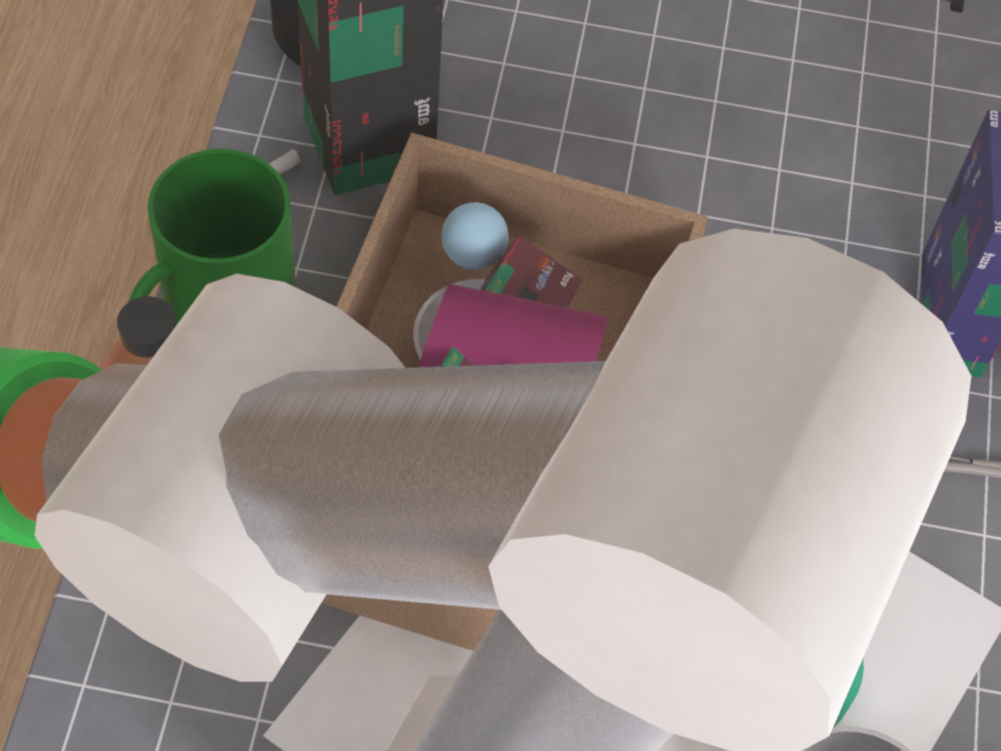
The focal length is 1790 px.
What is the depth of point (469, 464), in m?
0.541
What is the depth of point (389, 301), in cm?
118.2
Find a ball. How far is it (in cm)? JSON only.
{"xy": [474, 236], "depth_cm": 112.5}
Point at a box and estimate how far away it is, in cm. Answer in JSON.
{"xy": [970, 253], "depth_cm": 109.7}
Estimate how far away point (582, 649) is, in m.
0.520
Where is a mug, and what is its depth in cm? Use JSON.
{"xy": [217, 225], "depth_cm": 116.8}
